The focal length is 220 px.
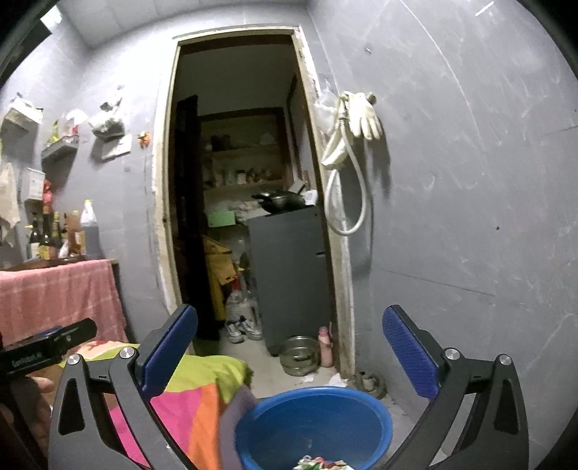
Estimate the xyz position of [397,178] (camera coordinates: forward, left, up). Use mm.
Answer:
(625, -352, 200)

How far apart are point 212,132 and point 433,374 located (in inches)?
97.16

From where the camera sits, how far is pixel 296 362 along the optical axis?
3.310ft

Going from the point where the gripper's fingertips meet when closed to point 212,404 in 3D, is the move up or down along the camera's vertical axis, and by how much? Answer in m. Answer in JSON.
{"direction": "down", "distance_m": 0.197}

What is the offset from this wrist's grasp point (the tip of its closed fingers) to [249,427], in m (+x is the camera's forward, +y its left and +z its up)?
(0.171, 0.071, -0.309)

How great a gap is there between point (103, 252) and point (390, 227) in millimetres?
1162

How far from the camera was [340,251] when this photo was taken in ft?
2.96

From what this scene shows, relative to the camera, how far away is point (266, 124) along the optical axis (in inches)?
83.69

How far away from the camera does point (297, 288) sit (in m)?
1.25

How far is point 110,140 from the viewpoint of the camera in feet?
2.33

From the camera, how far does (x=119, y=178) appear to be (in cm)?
73.9

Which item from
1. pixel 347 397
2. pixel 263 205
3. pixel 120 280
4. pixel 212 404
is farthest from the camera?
pixel 263 205

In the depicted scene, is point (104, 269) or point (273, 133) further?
point (273, 133)

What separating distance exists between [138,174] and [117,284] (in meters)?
0.48

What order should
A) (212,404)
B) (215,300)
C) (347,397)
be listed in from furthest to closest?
(215,300) → (347,397) → (212,404)

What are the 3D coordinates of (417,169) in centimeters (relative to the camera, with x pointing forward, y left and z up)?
(52.3, -36.8, 20.1)

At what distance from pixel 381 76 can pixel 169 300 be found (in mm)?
1151

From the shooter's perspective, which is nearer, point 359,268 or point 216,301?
point 359,268

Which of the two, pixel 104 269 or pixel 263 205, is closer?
pixel 104 269

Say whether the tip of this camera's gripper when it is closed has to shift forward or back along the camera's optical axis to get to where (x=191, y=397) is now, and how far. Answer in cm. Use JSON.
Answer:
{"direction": "forward", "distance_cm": 12.9}

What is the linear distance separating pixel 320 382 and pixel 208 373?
833 mm

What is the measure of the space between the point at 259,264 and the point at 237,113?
1730mm

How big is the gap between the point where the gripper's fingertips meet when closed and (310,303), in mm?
1184

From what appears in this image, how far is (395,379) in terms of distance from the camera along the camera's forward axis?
69.2 centimetres

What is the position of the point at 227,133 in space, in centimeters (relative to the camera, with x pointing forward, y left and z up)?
(208.0, 61.9, 112.3)

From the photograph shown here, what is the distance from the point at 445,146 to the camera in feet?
1.30

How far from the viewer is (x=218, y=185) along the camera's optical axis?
2.05 meters
